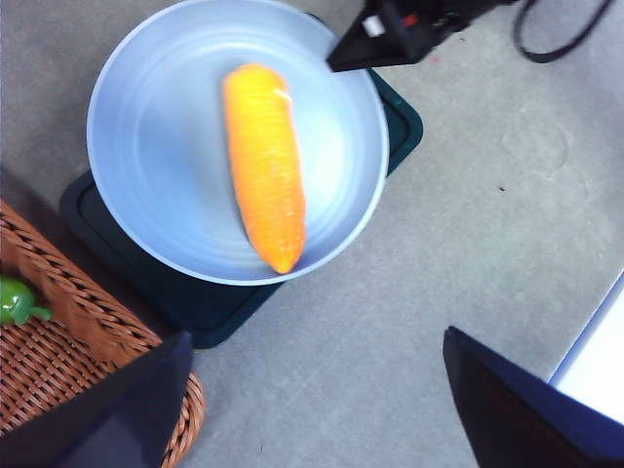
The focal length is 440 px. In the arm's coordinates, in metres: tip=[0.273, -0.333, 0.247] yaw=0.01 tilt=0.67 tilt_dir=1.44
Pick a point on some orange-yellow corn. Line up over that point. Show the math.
Orange-yellow corn: at (264, 164)
Spot straight below the gripper: (287, 363)
Error right in the picture ≈ -0.021 m
Error up in the picture ≈ 0.125 m
Picture right, in the arm's axes = (cos(yaw), sin(yaw)) = (cos(0.01), sin(0.01)) = (1.000, 0.010)
Picture up, in the arm's axes = (-sin(yaw), cos(yaw)) = (-0.010, 1.000)
Move = error right × picture right + error up × picture up = -0.021 × (1.000, 0.010) + 0.125 × (-0.010, 1.000) = (-0.022, 0.125) m
Goal = tip + move = (0.273, -0.333) + (-0.022, 0.125) = (0.251, -0.208) m
Length of the move = √((-0.022)² + 0.125²) = 0.127 m
Lined up already (within 0.02 m)? 0.127 ≥ 0.02, so no
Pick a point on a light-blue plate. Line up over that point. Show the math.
Light-blue plate: at (147, 136)
Spot straight below the gripper: (287, 363)
Error right in the picture ≈ -0.107 m
Error up in the picture ≈ 0.158 m
Picture right, in the arm's axes = (cos(yaw), sin(yaw)) = (cos(0.01), sin(0.01)) = (1.000, 0.010)
Picture up, in the arm's axes = (-sin(yaw), cos(yaw)) = (-0.010, 1.000)
Move = error right × picture right + error up × picture up = -0.107 × (1.000, 0.010) + 0.158 × (-0.010, 1.000) = (-0.109, 0.157) m
Goal = tip + move = (0.273, -0.333) + (-0.109, 0.157) = (0.164, -0.176) m
Length of the move = √((-0.109)² + 0.157²) = 0.191 m
Lined up already (within 0.02 m)? 0.191 ≥ 0.02, so no
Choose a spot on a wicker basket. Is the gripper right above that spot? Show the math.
Wicker basket: at (49, 362)
Spot straight below the gripper: (287, 363)
Error right in the picture ≈ -0.161 m
Error up in the picture ≈ 0.001 m
Picture right, in the arm's axes = (cos(yaw), sin(yaw)) = (cos(0.01), sin(0.01)) = (1.000, 0.010)
Picture up, in the arm's axes = (-sin(yaw), cos(yaw)) = (-0.010, 1.000)
Move = error right × picture right + error up × picture up = -0.161 × (1.000, 0.010) + 0.001 × (-0.010, 1.000) = (-0.161, -0.001) m
Goal = tip + move = (0.273, -0.333) + (-0.161, -0.001) = (0.112, -0.334) m
Length of the move = √((-0.161)² + (-0.001)²) = 0.161 m
Lined up (within 0.02 m)? 0.161 ≥ 0.02, so no
